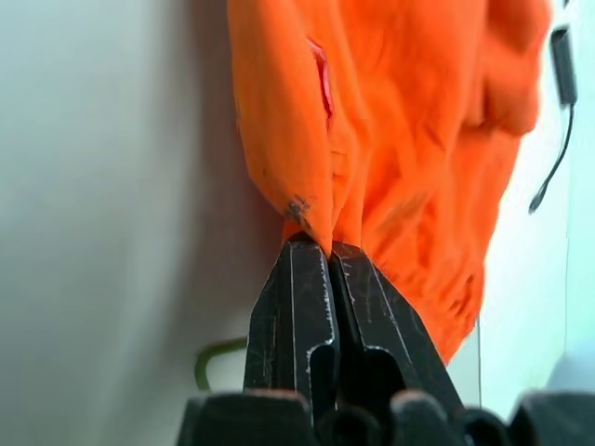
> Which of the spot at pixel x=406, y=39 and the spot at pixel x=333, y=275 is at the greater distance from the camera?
The spot at pixel x=406, y=39.
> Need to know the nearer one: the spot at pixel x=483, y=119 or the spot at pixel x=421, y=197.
The spot at pixel x=421, y=197.
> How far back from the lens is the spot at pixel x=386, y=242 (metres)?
Approximately 0.132 meters.
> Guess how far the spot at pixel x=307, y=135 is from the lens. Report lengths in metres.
Approximately 0.078 meters.
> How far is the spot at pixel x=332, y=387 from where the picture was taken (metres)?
Approximately 0.062 meters.
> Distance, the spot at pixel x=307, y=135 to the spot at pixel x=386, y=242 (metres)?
Approximately 0.067 meters.
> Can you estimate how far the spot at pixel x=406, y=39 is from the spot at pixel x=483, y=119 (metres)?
Approximately 0.071 meters.
